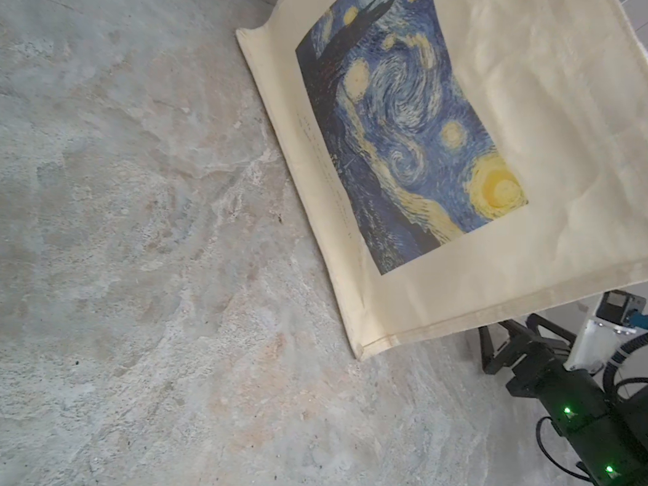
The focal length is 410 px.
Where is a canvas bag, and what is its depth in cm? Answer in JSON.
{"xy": [506, 177], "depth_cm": 26.6}
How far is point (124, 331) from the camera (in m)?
0.282
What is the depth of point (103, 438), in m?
0.254
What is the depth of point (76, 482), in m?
0.239
